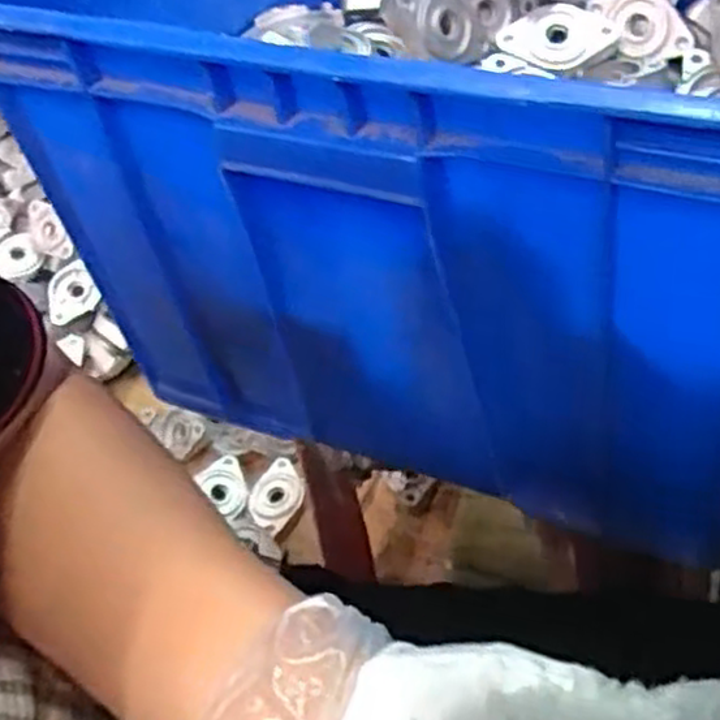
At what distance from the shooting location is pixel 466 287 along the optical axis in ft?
1.259

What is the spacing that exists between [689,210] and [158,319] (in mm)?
342

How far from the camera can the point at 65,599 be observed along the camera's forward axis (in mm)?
355

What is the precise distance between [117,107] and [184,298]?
13.6 cm

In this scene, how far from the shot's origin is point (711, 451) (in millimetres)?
381

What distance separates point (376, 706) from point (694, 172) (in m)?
0.199

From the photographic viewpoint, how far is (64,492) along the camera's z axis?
361mm

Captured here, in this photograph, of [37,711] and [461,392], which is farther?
[461,392]

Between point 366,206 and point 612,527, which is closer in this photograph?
point 366,206

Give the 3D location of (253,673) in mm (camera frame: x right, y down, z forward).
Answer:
(-31, 95, 290)

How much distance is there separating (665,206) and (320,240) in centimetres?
17.0

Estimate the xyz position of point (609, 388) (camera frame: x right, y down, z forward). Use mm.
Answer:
(118, 13, 389)

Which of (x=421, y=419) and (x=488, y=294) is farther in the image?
(x=421, y=419)

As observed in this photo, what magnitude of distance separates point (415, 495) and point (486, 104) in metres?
0.794

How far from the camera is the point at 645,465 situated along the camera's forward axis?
0.410 meters

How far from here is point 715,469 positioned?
0.387m

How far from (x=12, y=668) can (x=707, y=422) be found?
0.978 ft

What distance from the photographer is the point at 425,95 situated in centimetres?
29.2

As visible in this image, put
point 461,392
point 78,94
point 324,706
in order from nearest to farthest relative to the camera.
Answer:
point 324,706, point 78,94, point 461,392

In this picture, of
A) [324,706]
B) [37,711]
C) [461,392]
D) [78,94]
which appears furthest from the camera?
[461,392]

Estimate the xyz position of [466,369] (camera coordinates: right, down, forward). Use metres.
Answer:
(0.055, 0.004, 0.425)

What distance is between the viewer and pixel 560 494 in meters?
0.465

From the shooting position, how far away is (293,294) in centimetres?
44.8
